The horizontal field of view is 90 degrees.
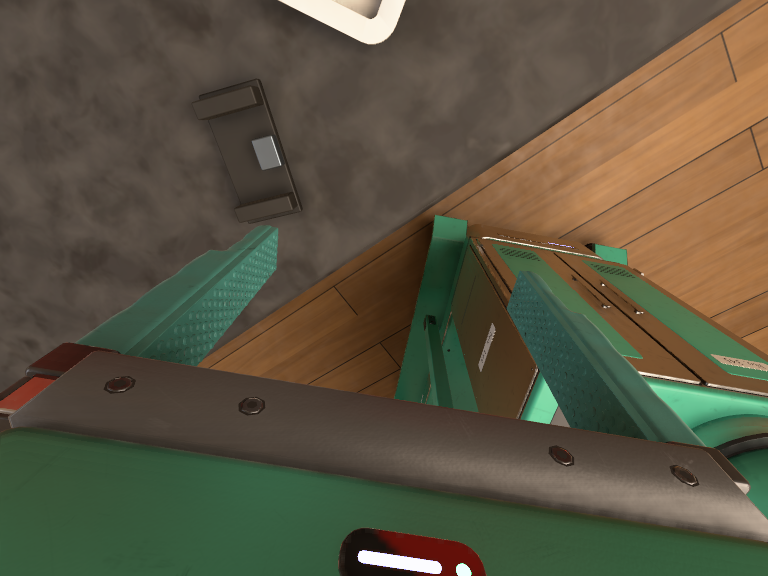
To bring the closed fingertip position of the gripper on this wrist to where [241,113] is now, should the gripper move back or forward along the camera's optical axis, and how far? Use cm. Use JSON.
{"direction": "forward", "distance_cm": 16.5}

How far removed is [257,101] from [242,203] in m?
0.106

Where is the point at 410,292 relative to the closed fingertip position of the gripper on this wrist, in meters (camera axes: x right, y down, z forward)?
(0.080, 0.025, 1.041)

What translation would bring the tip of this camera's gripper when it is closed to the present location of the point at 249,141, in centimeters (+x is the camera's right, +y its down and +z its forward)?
(-14.1, -13.6, 17.5)

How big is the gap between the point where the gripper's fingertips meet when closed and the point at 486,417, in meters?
0.135

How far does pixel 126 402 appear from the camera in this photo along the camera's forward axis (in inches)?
2.61

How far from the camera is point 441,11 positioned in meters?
0.341

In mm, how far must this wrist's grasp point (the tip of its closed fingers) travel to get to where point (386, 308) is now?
1071

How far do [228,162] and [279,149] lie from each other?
0.188 feet

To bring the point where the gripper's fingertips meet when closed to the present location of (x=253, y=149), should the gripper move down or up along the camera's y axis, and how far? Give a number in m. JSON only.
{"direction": "up", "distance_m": 0.129}

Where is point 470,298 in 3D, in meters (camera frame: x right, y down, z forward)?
(0.181, 0.022, 0.803)

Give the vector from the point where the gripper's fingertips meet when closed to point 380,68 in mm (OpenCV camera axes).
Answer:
(-10, -196, 153)

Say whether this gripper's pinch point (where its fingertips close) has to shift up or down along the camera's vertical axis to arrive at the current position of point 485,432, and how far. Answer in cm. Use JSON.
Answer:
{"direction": "down", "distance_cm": 3.8}

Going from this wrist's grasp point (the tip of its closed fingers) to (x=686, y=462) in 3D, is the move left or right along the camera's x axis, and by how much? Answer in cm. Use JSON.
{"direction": "right", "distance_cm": 5.4}

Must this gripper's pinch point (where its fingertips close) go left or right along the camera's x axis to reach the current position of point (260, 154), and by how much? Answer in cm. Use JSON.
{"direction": "left", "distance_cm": 12.7}

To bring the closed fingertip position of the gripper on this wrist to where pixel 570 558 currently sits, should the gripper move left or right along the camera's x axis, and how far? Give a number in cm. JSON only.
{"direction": "right", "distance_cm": 2.0}

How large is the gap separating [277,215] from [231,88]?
125 mm

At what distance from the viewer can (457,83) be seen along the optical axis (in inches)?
14.32

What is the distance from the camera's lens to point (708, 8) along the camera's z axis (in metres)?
0.333

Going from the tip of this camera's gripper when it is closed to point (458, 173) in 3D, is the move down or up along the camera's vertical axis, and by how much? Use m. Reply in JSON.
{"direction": "up", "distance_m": 0.108}
